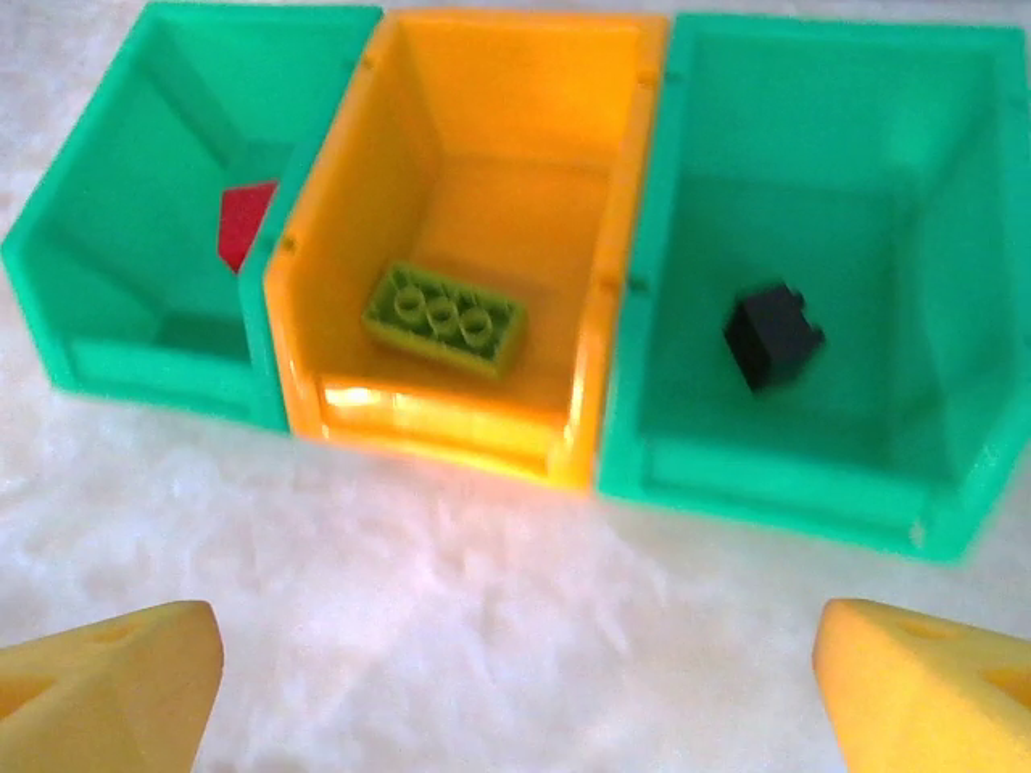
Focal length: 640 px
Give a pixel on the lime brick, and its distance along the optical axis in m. 445,319, 0.27 metres
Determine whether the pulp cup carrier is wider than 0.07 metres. Not in this picture.
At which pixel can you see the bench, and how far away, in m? No bench in view.
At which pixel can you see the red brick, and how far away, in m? 245,223, 0.29 metres
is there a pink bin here Nope.
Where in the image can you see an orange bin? 500,113
